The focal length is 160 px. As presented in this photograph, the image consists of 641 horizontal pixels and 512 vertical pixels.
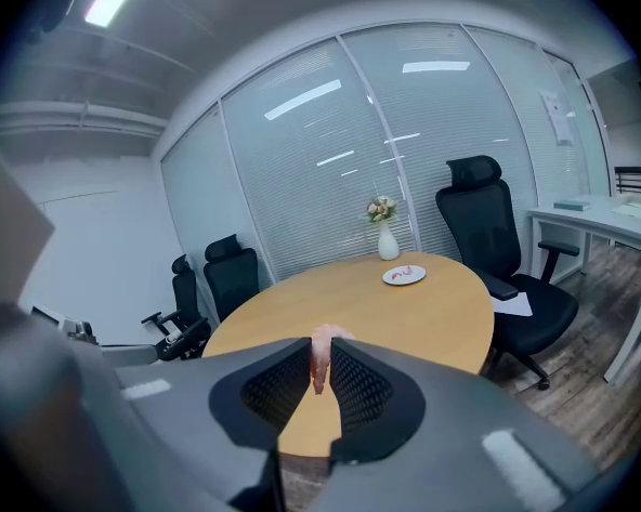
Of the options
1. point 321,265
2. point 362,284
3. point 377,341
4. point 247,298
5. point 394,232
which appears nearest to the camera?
point 377,341

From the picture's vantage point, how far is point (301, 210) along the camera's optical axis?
1.09m

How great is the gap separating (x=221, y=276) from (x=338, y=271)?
38.26 inches

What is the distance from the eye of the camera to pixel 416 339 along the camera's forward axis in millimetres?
279

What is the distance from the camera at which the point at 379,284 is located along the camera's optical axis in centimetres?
56.4

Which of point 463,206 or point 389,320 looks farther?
point 463,206

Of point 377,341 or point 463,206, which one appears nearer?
point 377,341

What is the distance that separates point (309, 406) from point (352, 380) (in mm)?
241

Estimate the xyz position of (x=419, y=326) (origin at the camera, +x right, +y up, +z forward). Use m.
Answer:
(0.217, -0.154, 0.309)

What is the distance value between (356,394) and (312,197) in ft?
3.55

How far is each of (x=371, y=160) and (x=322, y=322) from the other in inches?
36.64

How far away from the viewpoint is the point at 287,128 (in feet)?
3.11

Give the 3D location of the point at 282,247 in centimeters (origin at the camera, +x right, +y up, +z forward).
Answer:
(-28.8, 6.5, 120.3)

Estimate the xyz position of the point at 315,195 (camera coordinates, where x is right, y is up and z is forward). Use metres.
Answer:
(-0.032, 0.398, 1.035)

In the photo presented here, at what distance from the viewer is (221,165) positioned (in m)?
1.14

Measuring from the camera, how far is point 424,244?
91.8 centimetres

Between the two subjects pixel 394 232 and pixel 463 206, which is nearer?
pixel 463 206

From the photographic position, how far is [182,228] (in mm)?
1458

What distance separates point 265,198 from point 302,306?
34.86 inches

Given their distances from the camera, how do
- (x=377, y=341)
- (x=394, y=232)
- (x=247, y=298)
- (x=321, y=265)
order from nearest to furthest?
(x=377, y=341) → (x=394, y=232) → (x=321, y=265) → (x=247, y=298)

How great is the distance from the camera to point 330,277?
2.623 feet

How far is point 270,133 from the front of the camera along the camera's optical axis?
3.240ft

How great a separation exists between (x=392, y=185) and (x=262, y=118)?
1.04 meters
